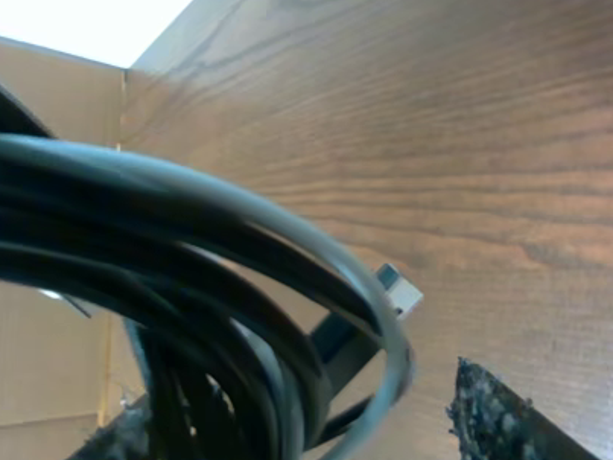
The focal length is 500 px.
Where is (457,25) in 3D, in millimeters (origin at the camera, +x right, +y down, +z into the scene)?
(90, -122, 296)

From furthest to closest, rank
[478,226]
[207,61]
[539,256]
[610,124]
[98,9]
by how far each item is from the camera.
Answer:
[98,9], [207,61], [478,226], [539,256], [610,124]

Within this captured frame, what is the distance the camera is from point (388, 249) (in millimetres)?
325

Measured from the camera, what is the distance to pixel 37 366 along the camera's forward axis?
0.789 m

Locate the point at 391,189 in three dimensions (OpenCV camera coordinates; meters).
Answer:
(0.056, -0.026, 0.327)

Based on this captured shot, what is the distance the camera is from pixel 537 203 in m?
0.245

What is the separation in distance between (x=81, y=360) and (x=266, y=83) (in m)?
0.608

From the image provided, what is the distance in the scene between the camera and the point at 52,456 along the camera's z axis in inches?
31.31

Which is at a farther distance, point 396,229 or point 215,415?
point 396,229

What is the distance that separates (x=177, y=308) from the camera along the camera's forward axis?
3.22 inches

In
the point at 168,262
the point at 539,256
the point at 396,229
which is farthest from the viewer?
the point at 396,229

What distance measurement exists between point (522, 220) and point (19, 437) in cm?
83.7

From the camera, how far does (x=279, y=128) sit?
0.449 m

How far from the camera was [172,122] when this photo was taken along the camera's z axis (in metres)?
0.670

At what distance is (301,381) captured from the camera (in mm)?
94

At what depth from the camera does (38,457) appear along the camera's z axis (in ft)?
2.572

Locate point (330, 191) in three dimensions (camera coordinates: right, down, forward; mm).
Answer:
(19, -30, 381)

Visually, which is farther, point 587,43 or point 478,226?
point 478,226

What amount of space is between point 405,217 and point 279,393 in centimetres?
23.5

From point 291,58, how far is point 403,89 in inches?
5.95

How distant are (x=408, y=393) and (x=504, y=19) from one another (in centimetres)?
22.3

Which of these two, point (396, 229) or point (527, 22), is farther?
point (396, 229)

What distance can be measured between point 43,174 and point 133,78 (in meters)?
0.857
